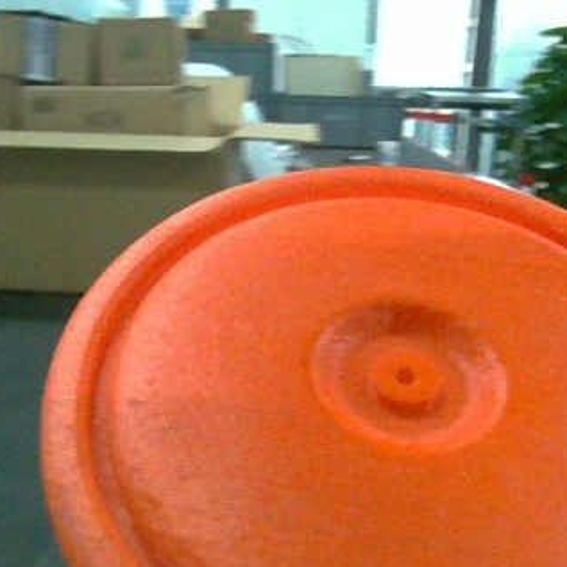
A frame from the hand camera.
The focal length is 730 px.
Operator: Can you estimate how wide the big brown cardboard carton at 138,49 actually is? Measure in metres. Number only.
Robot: 0.134
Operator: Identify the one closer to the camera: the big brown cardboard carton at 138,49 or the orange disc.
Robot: orange disc
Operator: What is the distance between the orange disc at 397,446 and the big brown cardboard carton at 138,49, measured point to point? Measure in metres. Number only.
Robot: 1.131
